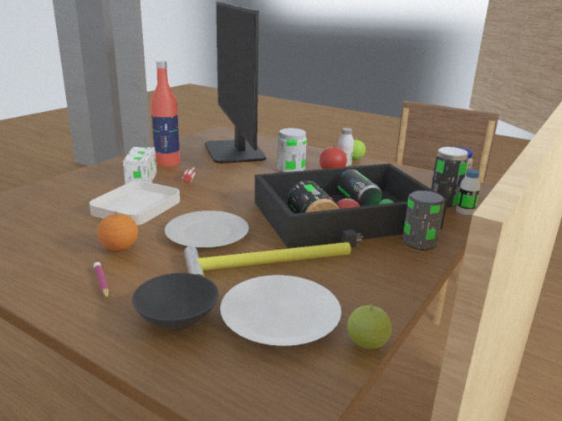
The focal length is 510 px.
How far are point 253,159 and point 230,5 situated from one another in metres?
0.466

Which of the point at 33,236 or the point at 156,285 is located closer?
the point at 156,285

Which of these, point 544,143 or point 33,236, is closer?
point 544,143

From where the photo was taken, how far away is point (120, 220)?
39.95 inches

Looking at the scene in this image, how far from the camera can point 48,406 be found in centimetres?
171.9

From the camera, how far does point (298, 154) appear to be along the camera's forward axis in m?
1.475

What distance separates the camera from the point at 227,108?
5.630 feet

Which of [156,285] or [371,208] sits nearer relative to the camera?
[156,285]

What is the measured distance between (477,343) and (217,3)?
1.602 m

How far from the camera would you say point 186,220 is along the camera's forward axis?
1.165 m

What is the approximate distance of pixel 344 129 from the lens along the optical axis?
156.3cm

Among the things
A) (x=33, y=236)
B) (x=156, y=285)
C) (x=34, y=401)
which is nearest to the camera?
(x=156, y=285)

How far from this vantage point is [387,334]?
765 mm

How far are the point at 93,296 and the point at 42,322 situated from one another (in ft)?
0.319

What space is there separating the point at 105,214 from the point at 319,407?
2.358 ft

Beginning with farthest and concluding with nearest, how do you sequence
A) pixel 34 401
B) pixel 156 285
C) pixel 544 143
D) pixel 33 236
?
pixel 34 401, pixel 33 236, pixel 156 285, pixel 544 143

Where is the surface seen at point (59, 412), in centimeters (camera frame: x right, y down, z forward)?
(-73.9, 67.4, 169.8)

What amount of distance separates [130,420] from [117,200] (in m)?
0.827

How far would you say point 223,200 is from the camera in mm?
1301

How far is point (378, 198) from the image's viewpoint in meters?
1.231

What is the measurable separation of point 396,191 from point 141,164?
0.672m

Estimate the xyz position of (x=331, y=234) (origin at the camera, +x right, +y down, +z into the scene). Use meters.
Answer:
(0.108, 0.051, 1.094)

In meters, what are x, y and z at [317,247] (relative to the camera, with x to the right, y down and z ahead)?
(0.074, 0.075, 1.032)
